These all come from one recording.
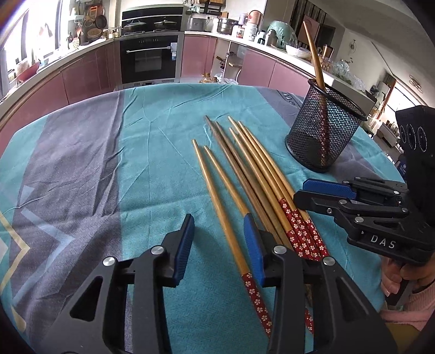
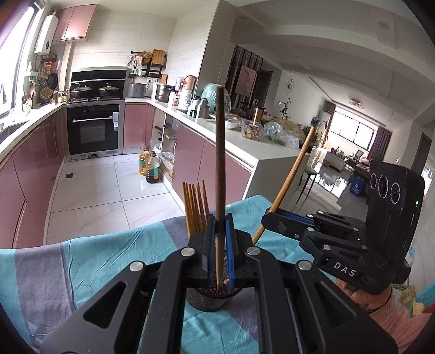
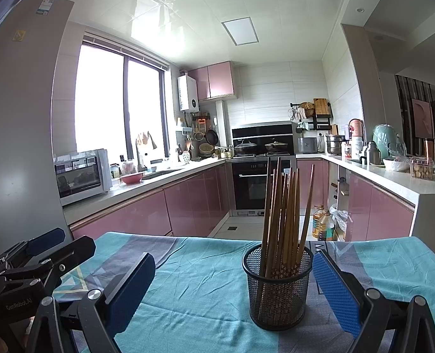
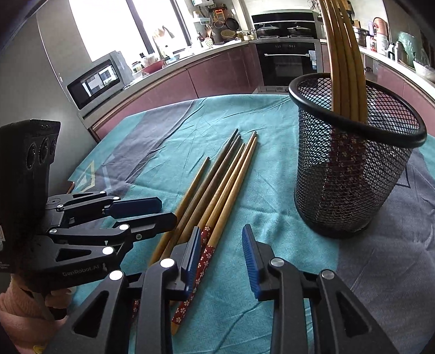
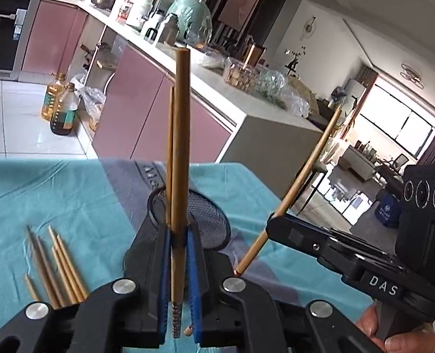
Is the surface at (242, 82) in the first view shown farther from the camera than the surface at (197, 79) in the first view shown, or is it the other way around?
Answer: the surface at (197, 79) in the first view shown
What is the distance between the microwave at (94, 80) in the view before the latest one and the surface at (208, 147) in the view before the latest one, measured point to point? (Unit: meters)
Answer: 0.841 m
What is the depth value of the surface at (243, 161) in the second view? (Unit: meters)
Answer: 0.731 m
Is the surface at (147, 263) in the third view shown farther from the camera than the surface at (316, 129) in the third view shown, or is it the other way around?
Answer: the surface at (316, 129) in the third view shown
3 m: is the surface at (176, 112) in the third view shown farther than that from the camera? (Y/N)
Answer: N
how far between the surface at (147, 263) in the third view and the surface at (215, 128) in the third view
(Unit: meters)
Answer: 2.910 m
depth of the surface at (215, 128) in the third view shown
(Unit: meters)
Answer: 2.894 m
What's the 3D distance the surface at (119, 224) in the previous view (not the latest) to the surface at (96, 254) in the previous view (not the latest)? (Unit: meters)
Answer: 0.040 m
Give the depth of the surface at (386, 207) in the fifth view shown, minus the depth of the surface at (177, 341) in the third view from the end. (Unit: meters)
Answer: 3.029 m
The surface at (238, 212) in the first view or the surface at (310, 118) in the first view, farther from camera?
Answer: the surface at (310, 118) in the first view
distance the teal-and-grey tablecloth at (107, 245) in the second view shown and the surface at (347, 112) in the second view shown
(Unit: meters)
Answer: 6.898 m
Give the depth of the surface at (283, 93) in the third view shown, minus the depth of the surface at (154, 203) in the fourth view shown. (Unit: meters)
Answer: 2.343 m
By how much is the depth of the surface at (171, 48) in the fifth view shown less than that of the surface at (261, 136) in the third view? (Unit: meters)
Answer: 1.385 m
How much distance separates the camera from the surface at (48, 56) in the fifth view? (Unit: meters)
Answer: 1.769 m
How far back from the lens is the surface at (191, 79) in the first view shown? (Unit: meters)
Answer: 1.960 m
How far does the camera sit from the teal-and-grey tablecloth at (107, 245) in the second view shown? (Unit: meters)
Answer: 0.252 m
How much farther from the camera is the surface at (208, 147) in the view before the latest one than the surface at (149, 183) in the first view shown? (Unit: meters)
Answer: 0.080 m
